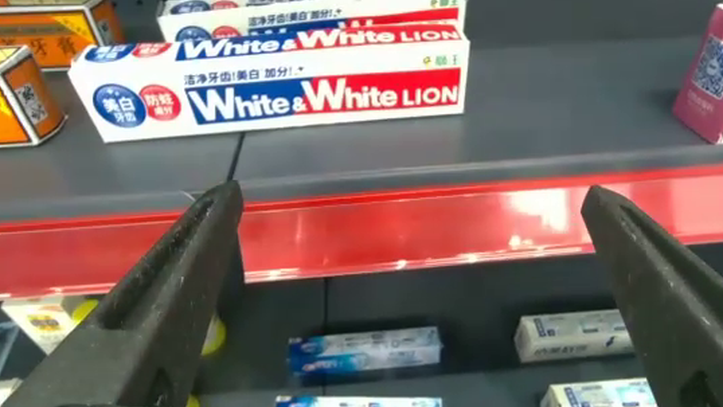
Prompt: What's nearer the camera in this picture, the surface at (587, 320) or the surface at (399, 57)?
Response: In the depth comparison of the surface at (587, 320) and the surface at (399, 57), the closer one is the surface at (399, 57).

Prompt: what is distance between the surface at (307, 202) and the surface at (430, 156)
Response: The surface at (307, 202) and the surface at (430, 156) are 68 millimeters apart.

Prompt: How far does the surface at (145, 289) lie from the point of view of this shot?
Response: Looking through the camera, the surface at (145, 289) is about 90 millimeters away.

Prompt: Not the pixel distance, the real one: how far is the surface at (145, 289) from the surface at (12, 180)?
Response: The surface at (12, 180) lies at a distance from the surface at (145, 289) of about 201 millimeters.

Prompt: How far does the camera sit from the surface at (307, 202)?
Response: From the viewpoint of this photo, the surface at (307, 202) is 216 millimeters away.

